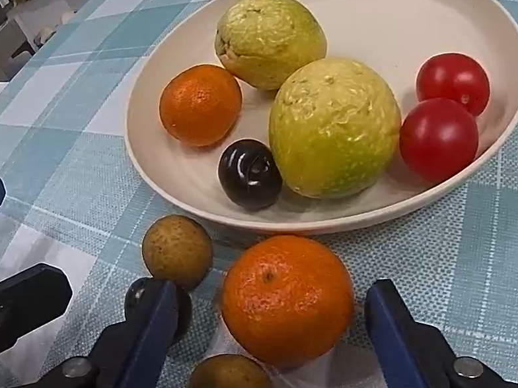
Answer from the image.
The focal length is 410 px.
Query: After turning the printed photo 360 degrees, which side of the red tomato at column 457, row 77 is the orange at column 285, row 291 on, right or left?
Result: Left.
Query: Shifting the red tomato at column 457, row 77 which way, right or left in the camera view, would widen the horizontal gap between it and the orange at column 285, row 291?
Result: Right.
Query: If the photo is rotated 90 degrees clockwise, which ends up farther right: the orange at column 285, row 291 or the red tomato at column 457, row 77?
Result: The red tomato.
